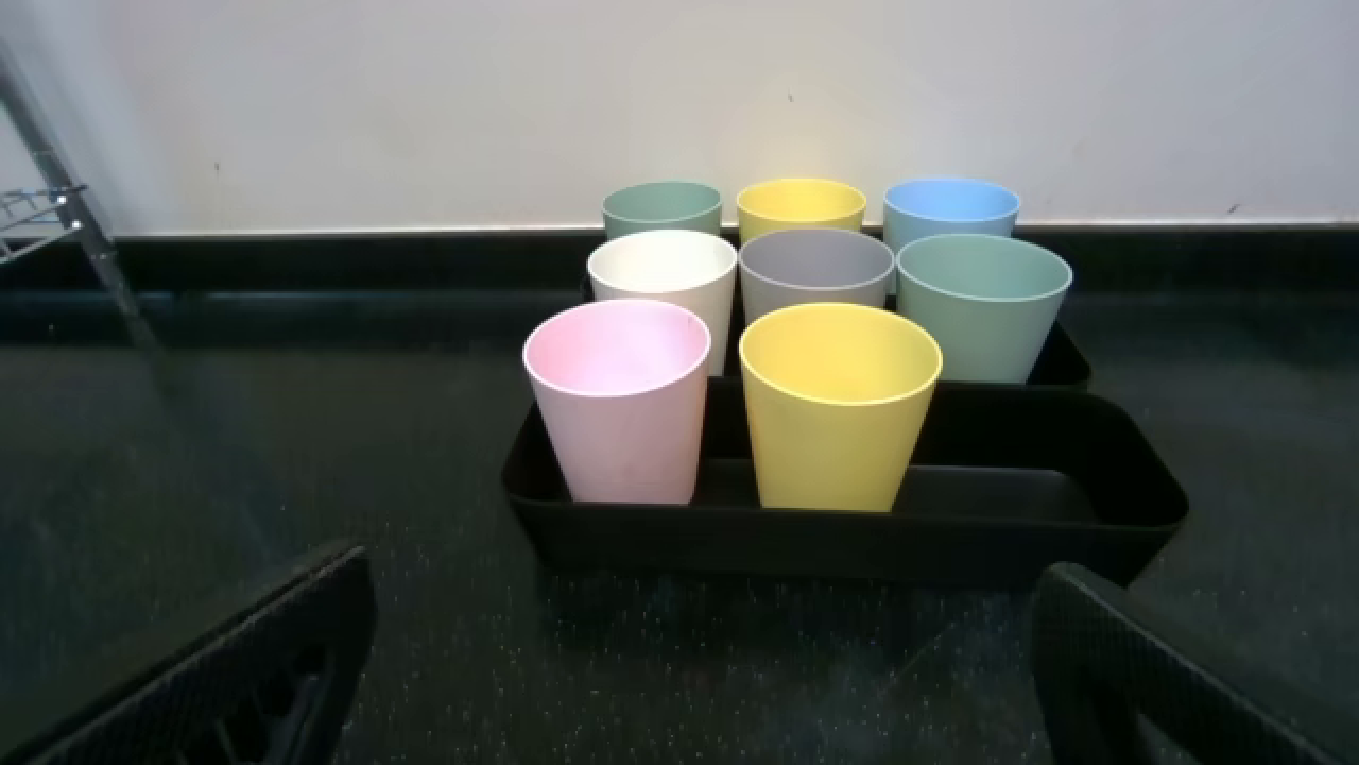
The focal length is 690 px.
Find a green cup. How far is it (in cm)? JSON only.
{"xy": [663, 202], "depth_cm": 45.0}
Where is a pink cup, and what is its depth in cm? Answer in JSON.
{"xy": [616, 353], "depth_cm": 30.1}
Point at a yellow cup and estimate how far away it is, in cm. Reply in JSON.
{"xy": [841, 362], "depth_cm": 29.3}
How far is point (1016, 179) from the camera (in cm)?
43.3
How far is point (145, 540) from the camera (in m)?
0.33
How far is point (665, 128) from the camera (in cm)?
45.3
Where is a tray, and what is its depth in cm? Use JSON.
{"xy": [1041, 481], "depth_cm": 31.4}
